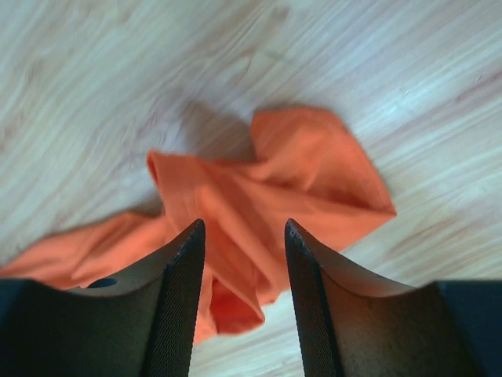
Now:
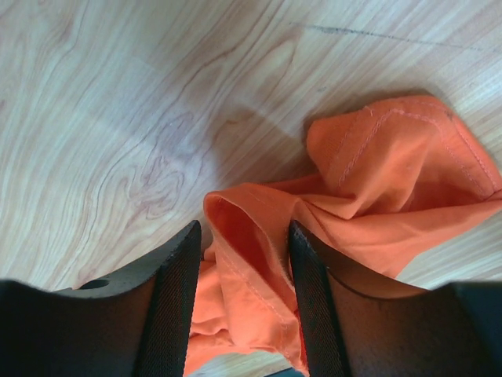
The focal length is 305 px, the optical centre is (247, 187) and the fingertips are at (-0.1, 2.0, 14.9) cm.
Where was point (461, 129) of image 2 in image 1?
[357, 147]
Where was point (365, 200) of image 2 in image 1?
[275, 170]
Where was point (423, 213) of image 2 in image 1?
[325, 202]
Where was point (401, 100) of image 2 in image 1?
[312, 110]
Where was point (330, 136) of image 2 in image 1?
[265, 124]
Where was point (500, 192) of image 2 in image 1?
[388, 208]
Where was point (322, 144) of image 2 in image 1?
[260, 129]
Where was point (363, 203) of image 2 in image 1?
[274, 172]
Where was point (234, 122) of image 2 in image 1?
[207, 103]
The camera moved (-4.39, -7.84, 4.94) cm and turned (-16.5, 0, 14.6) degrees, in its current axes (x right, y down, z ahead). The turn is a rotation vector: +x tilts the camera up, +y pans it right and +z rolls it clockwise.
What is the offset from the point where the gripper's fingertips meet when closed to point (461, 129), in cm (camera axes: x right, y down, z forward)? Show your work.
In image 1: (357, 147)
Lens distortion: small
Without the rotation = (357, 147) rotated by (16.5, 0, -14.6) degrees = (341, 22)
Shift in x = 341 − 461 = -120 px
Pixels from centre = 341 − 247 = 94 px
Depth = (focal length × move right − pixels from centre × move ahead) / shift = (305 × (-4.39) − 94 × 4.94) / (-120) = (-1338.95 − 464.36) / (-120) = -1803.31 / (-120) = 15.0 cm
Right of the camera ≈ 10.7 cm
Down from the camera ≈ -2.9 cm
From the fingertips = (right, down, depth) − fingertips = (10.7, -2.9, 15.0) − (-0.1, 2.0, 14.9) = (10.8, -4.9, 0.1) cm
Between the fingers? no
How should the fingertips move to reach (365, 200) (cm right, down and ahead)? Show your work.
In image 1: (275, 170)
Lens distortion: small
Without the rotation = (275, 170) rotated by (16.5, 0, -14.6) degrees = (260, 72)
Shift in y = 72 − 200 = -128 px
Pixels from centre = 72 − 187 = -115 px
Depth = (focal length × move down − pixels from centre × move ahead) / shift = (305 × (-7.84) − (-115) × 4.94) / (-128) = (-2391.2 − (-568.1)) / (-128) = -1823.1 / (-128) = 14.2 cm
Right of the camera = (x − centre x) × depth / focal length = (365 − 247) × 14.2 / 305 = 5.5 cm
Down from the camera = (y − centre y) × depth / focal length = (200 − 187) × 14.2 / 305 = 0.6 cm
From the fingertips = (right, down, depth) − fingertips = (5.5, 0.6, 14.2) − (-0.1, 2.0, 14.9) = (5.6, -1.4, -0.7) cm
Between the fingers? no
